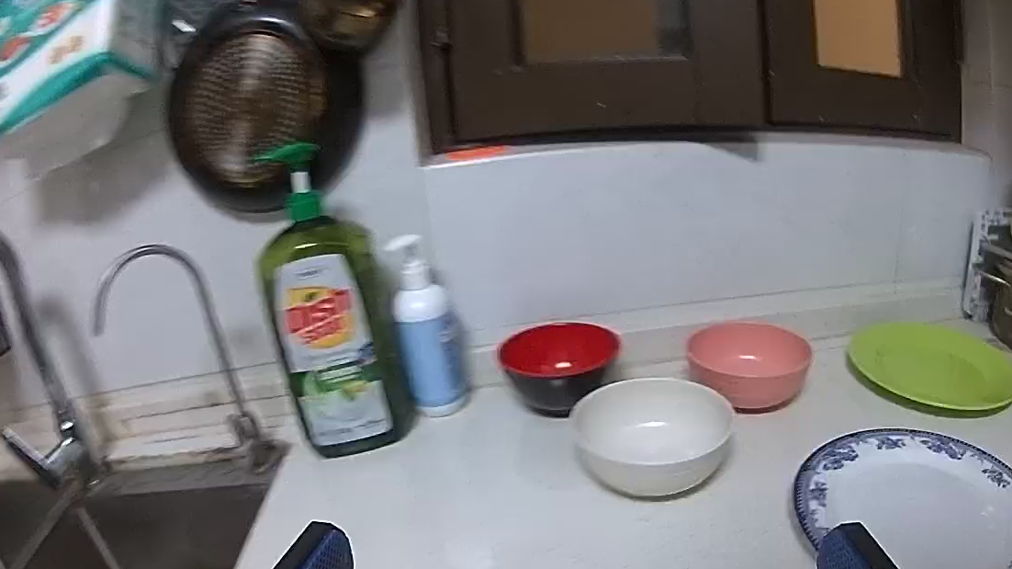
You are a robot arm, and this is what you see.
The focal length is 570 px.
Pulling the blue-patterned plate at (950,514) to centre it in the picture: is the trailing edge its left or right side?
Right.

If the blue-patterned plate at (950,514) were pushed a little toward the left edge of the frame, would it get farther from the centre?
No.

